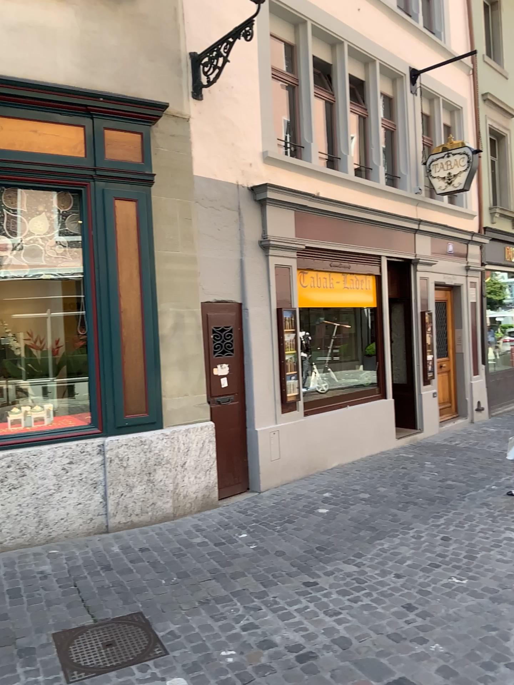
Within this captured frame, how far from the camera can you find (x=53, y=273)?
15.5ft

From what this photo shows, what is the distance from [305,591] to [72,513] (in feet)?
6.80

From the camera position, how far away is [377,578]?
3668 mm

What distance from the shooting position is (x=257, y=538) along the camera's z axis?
4.40 metres

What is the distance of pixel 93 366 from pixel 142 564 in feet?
5.33

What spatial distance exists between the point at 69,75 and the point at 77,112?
40 centimetres

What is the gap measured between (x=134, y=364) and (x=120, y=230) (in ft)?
3.74

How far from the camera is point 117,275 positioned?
479 centimetres

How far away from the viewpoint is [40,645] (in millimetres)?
3018

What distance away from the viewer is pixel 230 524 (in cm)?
472

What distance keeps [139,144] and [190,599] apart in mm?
3659

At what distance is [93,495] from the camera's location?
183 inches

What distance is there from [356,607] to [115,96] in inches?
168

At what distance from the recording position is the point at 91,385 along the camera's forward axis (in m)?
4.73

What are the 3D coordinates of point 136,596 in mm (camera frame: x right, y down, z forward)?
(-746, 1574, 3512)

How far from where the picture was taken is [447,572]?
12.2 feet

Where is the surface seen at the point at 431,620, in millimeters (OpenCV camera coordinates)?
(952, 1544, 3148)

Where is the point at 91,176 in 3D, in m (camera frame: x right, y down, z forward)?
(-1.37, -1.34, 4.68)
